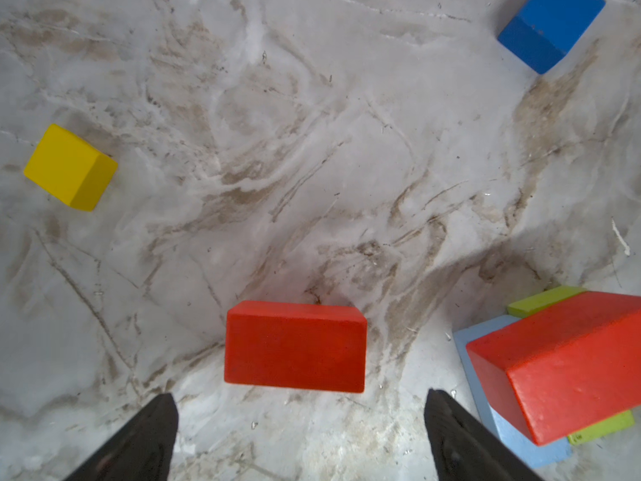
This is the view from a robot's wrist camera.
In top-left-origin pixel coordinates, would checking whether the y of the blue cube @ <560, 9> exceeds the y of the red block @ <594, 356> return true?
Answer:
no
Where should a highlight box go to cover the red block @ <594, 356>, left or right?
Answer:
right
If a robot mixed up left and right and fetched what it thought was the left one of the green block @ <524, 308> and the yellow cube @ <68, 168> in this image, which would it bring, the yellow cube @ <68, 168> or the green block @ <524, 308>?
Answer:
the green block
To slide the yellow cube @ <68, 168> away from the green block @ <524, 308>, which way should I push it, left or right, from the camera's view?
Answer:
left
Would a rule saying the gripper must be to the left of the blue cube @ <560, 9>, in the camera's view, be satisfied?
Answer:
yes
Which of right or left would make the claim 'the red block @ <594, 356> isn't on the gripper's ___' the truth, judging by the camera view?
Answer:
left
